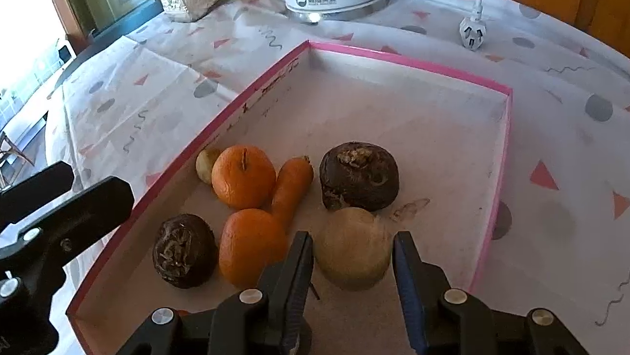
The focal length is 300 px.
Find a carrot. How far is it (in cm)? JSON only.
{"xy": [291, 189], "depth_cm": 17.0}
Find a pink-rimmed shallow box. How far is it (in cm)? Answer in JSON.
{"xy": [500, 161], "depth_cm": 15.9}
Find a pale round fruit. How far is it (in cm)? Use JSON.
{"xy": [354, 248], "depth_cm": 10.0}
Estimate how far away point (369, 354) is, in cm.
12.2
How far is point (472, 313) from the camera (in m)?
0.069
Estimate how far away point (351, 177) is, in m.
0.162
